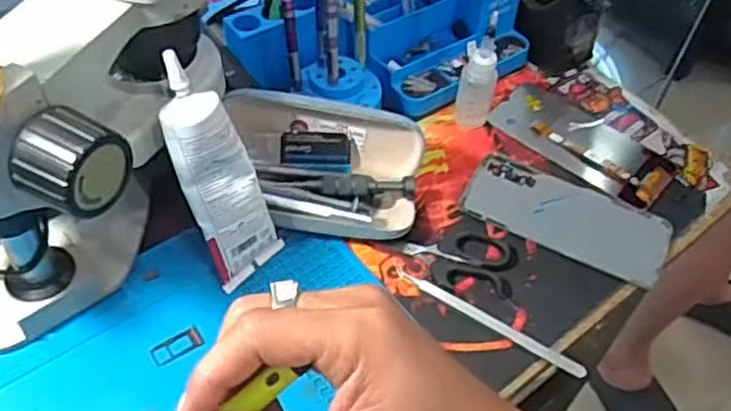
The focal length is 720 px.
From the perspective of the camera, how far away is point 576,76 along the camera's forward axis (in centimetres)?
68.6

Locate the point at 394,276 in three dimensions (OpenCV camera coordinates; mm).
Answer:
(21, 53, 530)

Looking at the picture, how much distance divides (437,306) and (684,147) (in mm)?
289

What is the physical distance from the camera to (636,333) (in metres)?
1.188

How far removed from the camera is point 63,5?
410 mm

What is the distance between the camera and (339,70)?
1.910 ft

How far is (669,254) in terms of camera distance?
562 millimetres

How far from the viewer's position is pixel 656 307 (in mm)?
1141

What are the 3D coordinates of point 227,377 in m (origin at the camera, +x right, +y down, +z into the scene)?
(-0.050, 0.062, 0.260)

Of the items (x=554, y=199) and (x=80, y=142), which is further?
(x=554, y=199)

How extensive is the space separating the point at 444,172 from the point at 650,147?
7.82 inches

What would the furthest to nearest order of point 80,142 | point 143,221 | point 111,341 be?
point 143,221, point 111,341, point 80,142

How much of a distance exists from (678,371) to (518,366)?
0.898 meters

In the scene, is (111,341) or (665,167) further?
(665,167)

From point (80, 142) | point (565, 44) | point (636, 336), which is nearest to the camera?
point (80, 142)

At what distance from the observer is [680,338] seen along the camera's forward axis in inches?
49.14

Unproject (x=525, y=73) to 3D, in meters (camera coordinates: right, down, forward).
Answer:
(0.150, -0.124, 0.673)

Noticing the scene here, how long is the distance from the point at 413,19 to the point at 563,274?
0.266 m

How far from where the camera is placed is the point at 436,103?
2.065ft

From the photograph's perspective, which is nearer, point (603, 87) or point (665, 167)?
point (665, 167)

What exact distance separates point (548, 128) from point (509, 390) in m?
0.250

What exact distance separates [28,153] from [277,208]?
193 millimetres

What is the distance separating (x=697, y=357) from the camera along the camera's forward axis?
123.8 cm
